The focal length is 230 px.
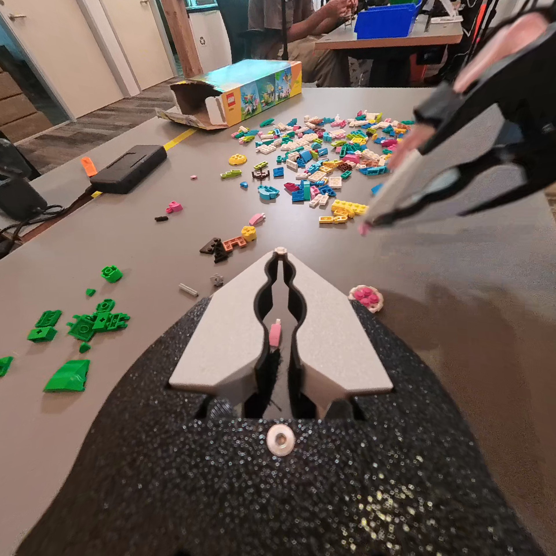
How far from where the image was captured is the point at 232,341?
0.077 meters

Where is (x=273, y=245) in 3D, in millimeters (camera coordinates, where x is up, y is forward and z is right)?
(36, 261, -5)

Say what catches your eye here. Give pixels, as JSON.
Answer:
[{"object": "white stud", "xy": [280, 249]}]

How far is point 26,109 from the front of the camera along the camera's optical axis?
2668 mm

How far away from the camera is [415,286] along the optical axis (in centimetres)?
21.0

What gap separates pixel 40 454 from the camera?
0.154 meters

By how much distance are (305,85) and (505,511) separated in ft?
7.235

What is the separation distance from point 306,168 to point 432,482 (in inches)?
15.00

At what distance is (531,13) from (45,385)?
1.326 feet

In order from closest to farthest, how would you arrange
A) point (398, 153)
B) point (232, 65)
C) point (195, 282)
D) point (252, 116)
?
point (398, 153), point (195, 282), point (252, 116), point (232, 65)

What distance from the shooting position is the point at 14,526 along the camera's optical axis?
132 millimetres

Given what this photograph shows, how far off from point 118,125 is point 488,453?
3.830 meters

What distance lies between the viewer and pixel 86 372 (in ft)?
0.606

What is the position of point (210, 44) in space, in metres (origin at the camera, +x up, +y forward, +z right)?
(3.479, 3.479, -1.009)

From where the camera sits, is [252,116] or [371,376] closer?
[371,376]

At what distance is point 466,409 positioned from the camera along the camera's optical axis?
0.149m

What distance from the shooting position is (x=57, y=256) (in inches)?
11.11

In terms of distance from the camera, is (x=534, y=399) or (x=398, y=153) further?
(x=398, y=153)
